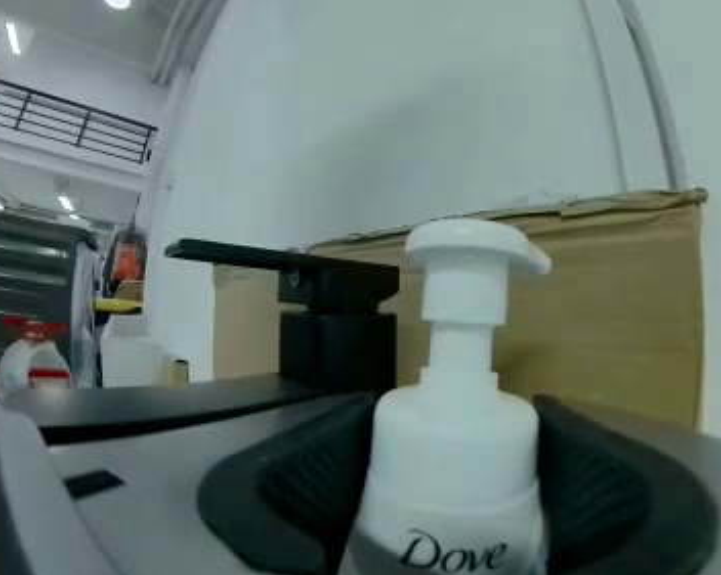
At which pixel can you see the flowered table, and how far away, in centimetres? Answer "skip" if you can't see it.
skip
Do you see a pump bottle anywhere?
Yes.
